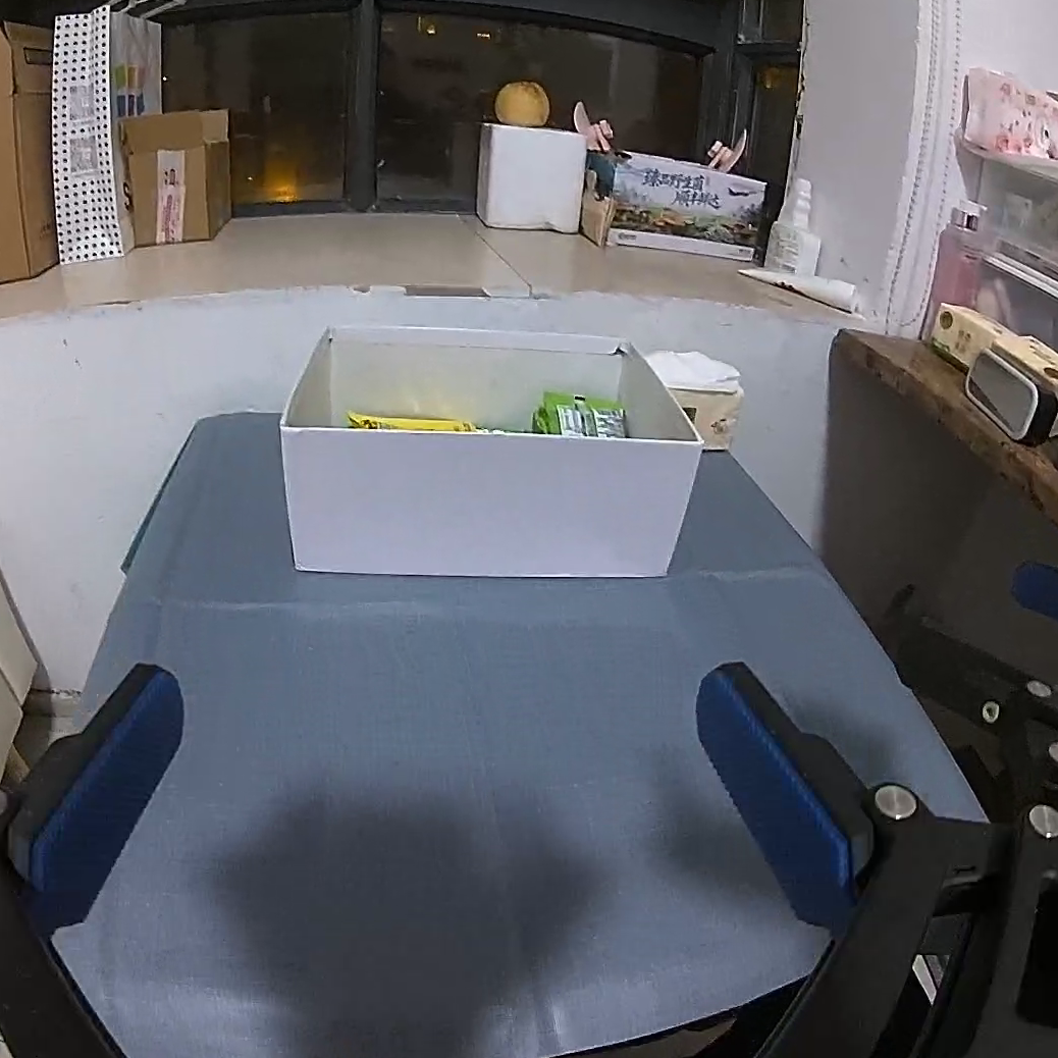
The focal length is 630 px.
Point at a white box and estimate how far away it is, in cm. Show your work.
Position in the image: (373, 500)
Opposite edges: (282, 447), (697, 460)
Size in the image = √((697 − 282)² + (460 − 447)²) = 415 px
Actual size ≈ 27.8 cm
Depth = focal length × actual size / size in the image = 630 × 27.8 / 415 = 42.2 cm
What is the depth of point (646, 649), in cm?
40.3
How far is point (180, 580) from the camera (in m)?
0.43
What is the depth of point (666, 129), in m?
1.09
